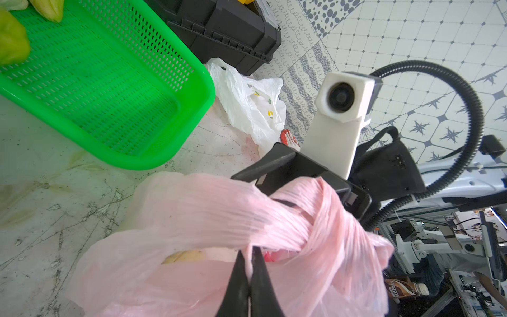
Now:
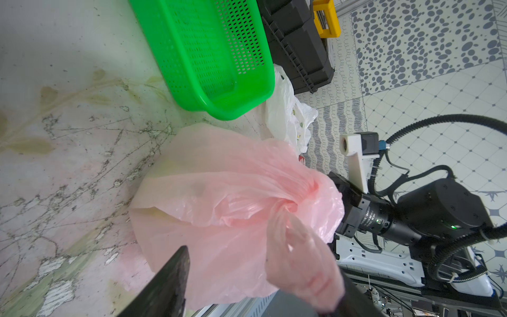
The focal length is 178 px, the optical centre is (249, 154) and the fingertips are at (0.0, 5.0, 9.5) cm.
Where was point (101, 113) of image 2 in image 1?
[28, 230]
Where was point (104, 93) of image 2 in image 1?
[21, 207]
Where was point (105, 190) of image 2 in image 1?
[69, 299]
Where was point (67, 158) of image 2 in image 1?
[9, 297]
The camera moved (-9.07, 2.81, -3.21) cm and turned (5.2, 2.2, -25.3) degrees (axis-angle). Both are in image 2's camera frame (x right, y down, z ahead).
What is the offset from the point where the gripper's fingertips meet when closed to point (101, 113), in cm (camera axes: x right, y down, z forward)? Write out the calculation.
In image 1: (28, 230)
Lens distortion: small
With the camera's turn undone = (28, 230) rotated by (-5.2, -2.2, 25.3) degrees = (-11, 141)
Shift in x = -11 - 101 = -112 px
Pixels from centre = -11 - 249 = -260 px
Depth = (focal length * move right - pixels from centre * move ahead) / shift = (178 * (-9.07) - (-260) * (-3.21)) / (-112) = (-1614.46 - 834.6) / (-112) = -2449.06 / (-112) = 21.9 cm
Right of the camera ≈ -18.3 cm
Down from the camera ≈ -4.6 cm
From the fingertips = (right, down, depth) - fingertips = (-18.3, -4.6, 21.9) - (0.0, 5.0, 9.5) = (-18.3, -9.6, 12.4) cm
Between the fingers? no
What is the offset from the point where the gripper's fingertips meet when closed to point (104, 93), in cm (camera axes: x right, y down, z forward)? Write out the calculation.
In image 1: (21, 207)
Lens distortion: small
With the camera's turn undone = (21, 207) rotated by (-5.2, -2.2, 25.3) degrees = (-4, 116)
Shift in x = -4 - 104 = -108 px
Pixels from centre = -4 - 249 = -253 px
Depth = (focal length * move right - pixels from centre * move ahead) / shift = (178 * (-9.07) - (-253) * (-3.21)) / (-108) = (-1614.46 - 812.13) / (-108) = -2426.59 / (-108) = 22.5 cm
Right of the camera ≈ -18.5 cm
Down from the camera ≈ -7.2 cm
From the fingertips = (right, down, depth) - fingertips = (-18.5, -7.2, 22.5) - (0.0, 5.0, 9.5) = (-18.5, -12.2, 13.0) cm
Between the fingers? no
